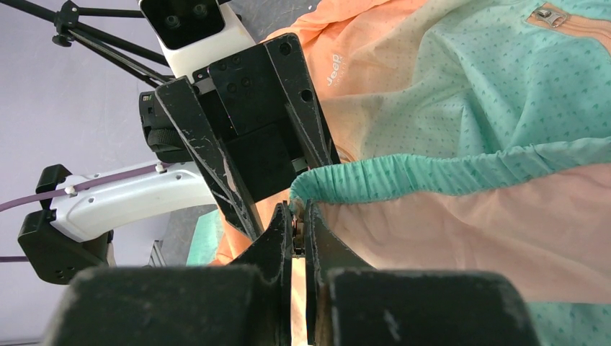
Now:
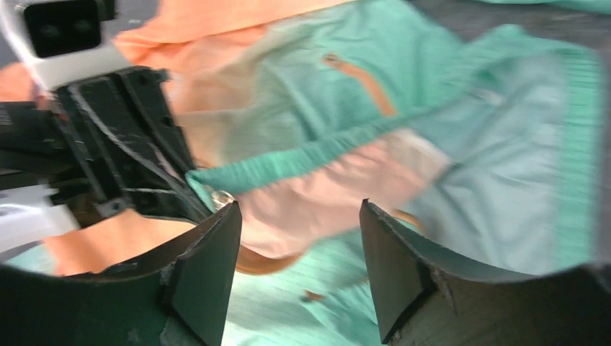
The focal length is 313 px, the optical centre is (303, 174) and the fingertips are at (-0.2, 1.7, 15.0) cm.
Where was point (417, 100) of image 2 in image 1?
out of view
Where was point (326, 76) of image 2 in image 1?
[530, 41]
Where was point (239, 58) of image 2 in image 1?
[400, 27]
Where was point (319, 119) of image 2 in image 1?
[501, 108]
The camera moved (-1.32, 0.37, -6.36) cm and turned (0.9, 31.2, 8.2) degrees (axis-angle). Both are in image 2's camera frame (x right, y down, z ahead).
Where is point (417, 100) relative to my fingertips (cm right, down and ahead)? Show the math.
Same point in image 1: out of view, so can't triangulate
Depth ≈ 26.8 cm
Right of the camera = (x − centre x) × depth ÷ focal length = (417 − 303) × 26.8 ÷ 313 = 9.8 cm
Down from the camera = (y − centre y) × depth ÷ focal length = (100 − 174) × 26.8 ÷ 313 = -6.3 cm
From the fingertips = (right, down, depth) − fingertips = (9.8, -6.3, 26.8) − (-0.2, 1.7, 15.0) = (10.0, -8.0, 11.8) cm
Would the fingertips close on that exact spot? no
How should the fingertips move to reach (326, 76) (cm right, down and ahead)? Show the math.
Same point in image 1: (530, 41)
Lens distortion: small
Without the rotation = (530, 41) rotated by (-0.9, -31.2, -8.2) degrees = (313, 55)
Disparity in y = 55 − 76 = -21 px
Pixels from centre = 55 − 174 = -119 px
Depth = (focal length × move down − pixels from centre × move ahead) ÷ disparity = (313 × 0.37 − (-119) × (-6.36)) ÷ (-21) = (115.81 − 756.84) ÷ (-21) = -641.03 ÷ (-21) = 30.5 cm
Right of the camera = (x − centre x) × depth ÷ focal length = (326 − 303) × 30.5 ÷ 313 = 2.2 cm
Down from the camera = (y − centre y) × depth ÷ focal length = (76 − 174) × 30.5 ÷ 313 = -9.5 cm
From the fingertips = (right, down, depth) − fingertips = (2.2, -9.5, 30.5) − (-0.2, 1.7, 15.0) = (2.4, -11.2, 15.5) cm
Would the fingertips close on that exact spot? no
